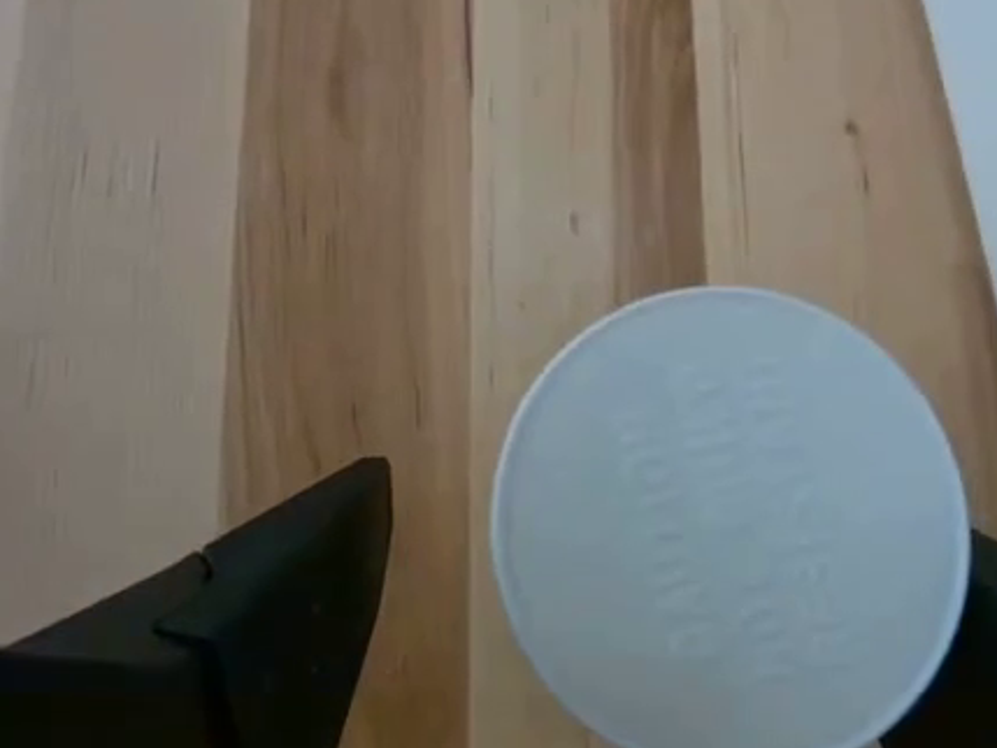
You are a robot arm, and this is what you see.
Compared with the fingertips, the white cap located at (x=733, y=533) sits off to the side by 0.009 m to the right.
